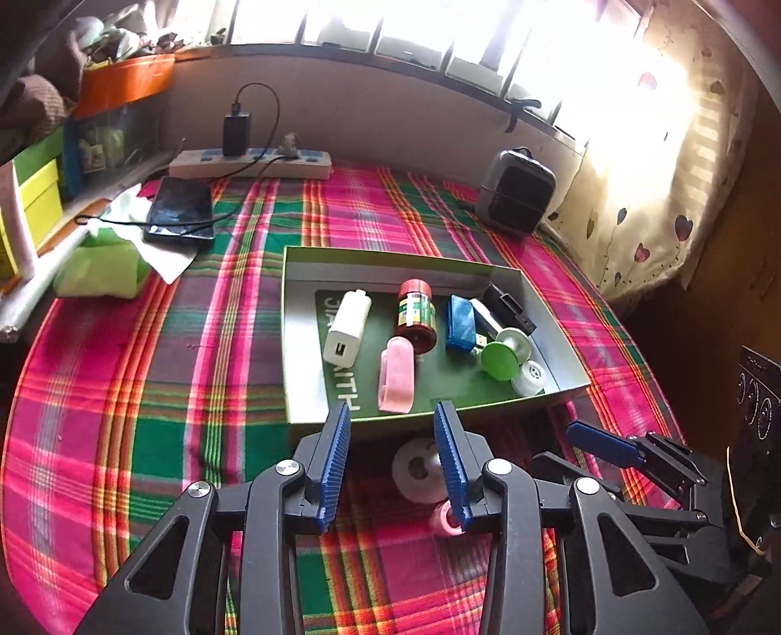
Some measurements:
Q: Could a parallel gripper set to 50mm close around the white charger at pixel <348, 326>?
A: yes
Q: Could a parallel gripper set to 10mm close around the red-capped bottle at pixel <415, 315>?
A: no
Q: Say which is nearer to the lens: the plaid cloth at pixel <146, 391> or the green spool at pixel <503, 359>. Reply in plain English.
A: Looking at the plaid cloth at pixel <146, 391> and the green spool at pixel <503, 359>, the camera sits closer to the plaid cloth.
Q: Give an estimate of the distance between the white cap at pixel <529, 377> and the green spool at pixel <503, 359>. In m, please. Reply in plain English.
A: As the crow flies, the white cap at pixel <529, 377> to the green spool at pixel <503, 359> is 0.028m.
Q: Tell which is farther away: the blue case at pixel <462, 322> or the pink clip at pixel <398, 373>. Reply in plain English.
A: Of the pair the blue case at pixel <462, 322> and the pink clip at pixel <398, 373>, the one farther out is the blue case.
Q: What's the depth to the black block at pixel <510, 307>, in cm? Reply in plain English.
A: Measured from the camera, the black block at pixel <510, 307> is 26.6cm away.
